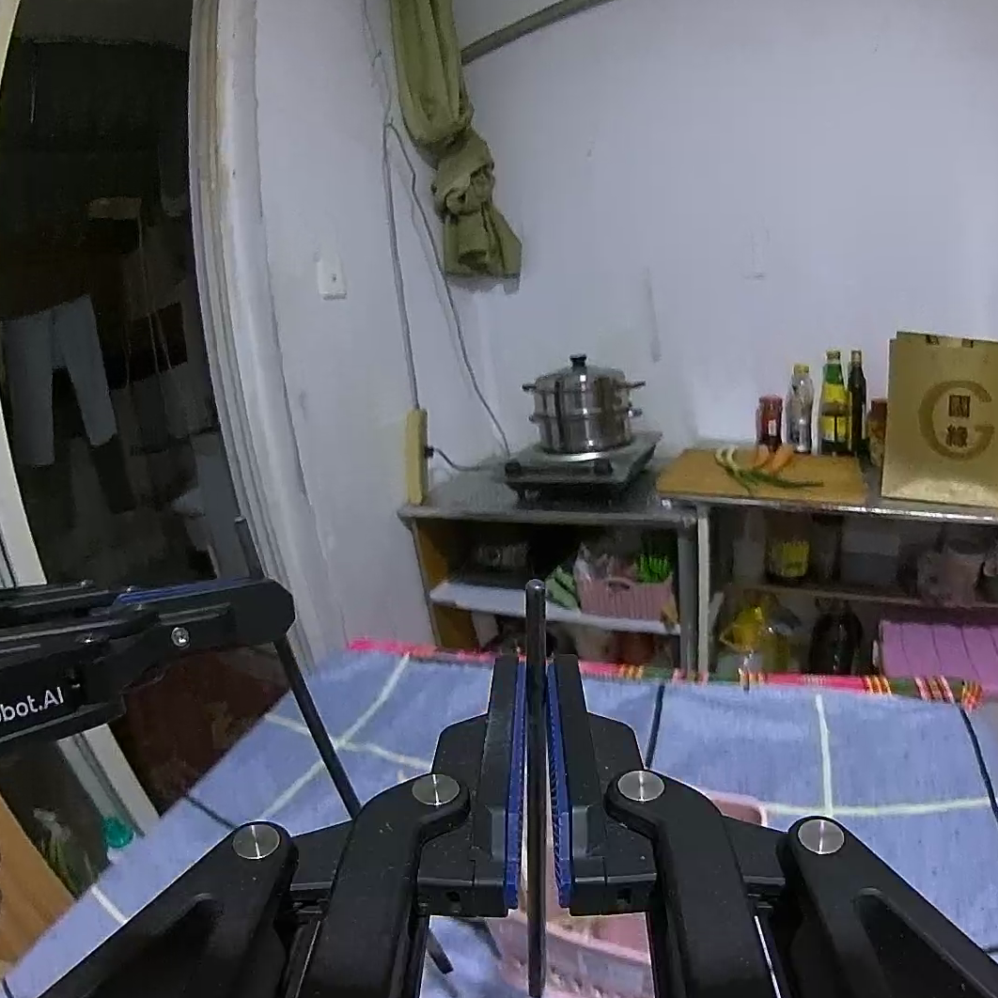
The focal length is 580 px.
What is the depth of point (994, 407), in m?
0.786
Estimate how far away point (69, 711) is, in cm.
8.1
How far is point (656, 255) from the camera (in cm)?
141.8
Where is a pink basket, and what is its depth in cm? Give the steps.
Position in the image: (614, 600)
Edge pixels: (580, 600), (674, 599)
Size in pixels = √((674 − 580)² + (600 − 599)²) = 94 px
Real size ≈ 22.2 cm
Depth = focal length × real size / size in pixels = 580 × 22.2 / 94 = 137.0 cm
